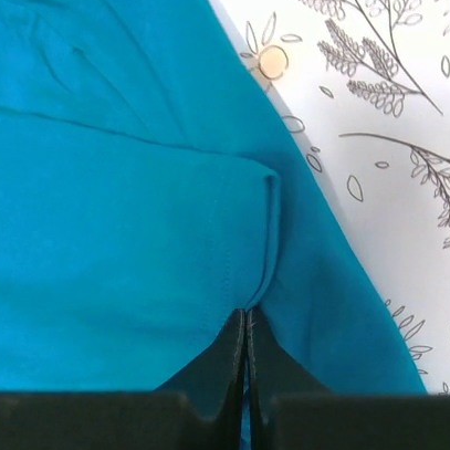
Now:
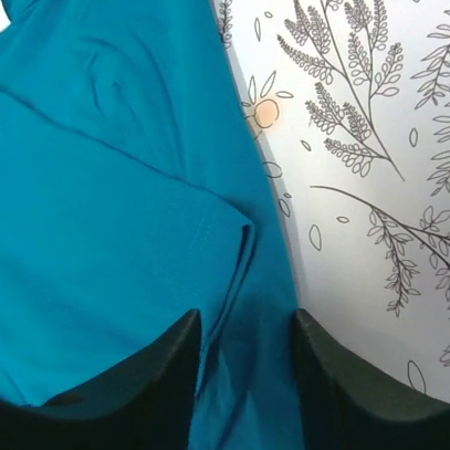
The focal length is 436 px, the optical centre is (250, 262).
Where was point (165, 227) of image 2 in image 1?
[180, 207]
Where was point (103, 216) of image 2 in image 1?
[96, 208]
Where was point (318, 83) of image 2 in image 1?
[329, 20]
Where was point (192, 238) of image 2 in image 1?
[219, 213]
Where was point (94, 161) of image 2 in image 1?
[69, 148]
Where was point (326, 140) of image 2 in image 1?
[349, 83]
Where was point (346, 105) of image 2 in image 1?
[365, 41]
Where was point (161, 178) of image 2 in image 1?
[163, 153]
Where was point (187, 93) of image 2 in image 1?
[173, 50]
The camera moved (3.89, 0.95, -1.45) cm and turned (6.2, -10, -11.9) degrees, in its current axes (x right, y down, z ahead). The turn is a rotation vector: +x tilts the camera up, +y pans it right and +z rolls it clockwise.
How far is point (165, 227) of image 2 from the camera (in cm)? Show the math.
In image 1: (180, 207)
Lens distortion: small
Without the rotation = (180, 207) rotated by (-6.2, 10, 11.9) degrees = (264, 249)
Parallax in x = 264 - 165 = 99 px
Pixels from centre = 264 - 250 = 14 px
Depth = (focal length * move right - pixels from centre * move ahead) / parallax = (436 * 3.89 - 14 * (-1.45)) / 99 = (1696.04 - (-20.3)) / 99 = 1716.34 / 99 = 17.3 cm
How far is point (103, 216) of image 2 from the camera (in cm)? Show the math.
In image 1: (96, 208)
Lens distortion: small
Without the rotation = (96, 208) rotated by (-6.2, 10, 11.9) degrees = (187, 235)
Parallax in x = 187 - 103 = 84 px
Pixels from centre = 187 - 250 = -63 px
Depth = (focal length * move right - pixels from centre * move ahead) / parallax = (436 * 3.89 - (-63) * (-1.45)) / 84 = (1696.04 - 91.35) / 84 = 1604.69 / 84 = 19.1 cm
